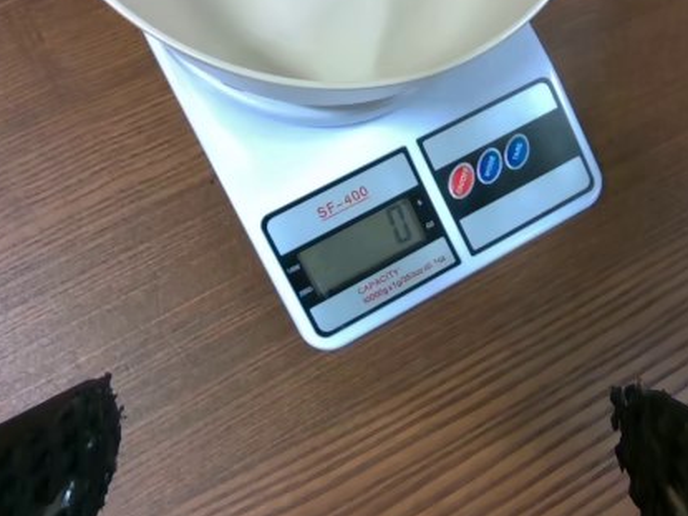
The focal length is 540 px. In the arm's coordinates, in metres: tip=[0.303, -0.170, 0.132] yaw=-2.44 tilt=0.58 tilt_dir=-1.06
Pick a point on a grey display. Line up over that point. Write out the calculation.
Grey display: at (385, 234)
Spot straight below the gripper: (338, 339)
Error right in the image ≈ 0.018 m
Error up in the image ≈ 0.043 m
Image right, in the arm's axes = (cos(yaw), sin(yaw)) = (cos(-2.44), sin(-2.44)) = (-0.764, -0.645)
Image up, in the arm's axes = (-sin(yaw), cos(yaw)) = (0.645, -0.764)
Move = error right × image right + error up × image up = 0.018 × (-0.764, -0.645) + 0.043 × (0.645, -0.764) = (0.014, -0.044) m
Goal = tip + move = (0.303, -0.170) + (0.014, -0.044) = (0.317, -0.214) m
Length of the move = √(0.014² + (-0.044)²) = 0.046 m
Lined up before moving (within 0.02 m)? 0.046 ≥ 0.02, so no
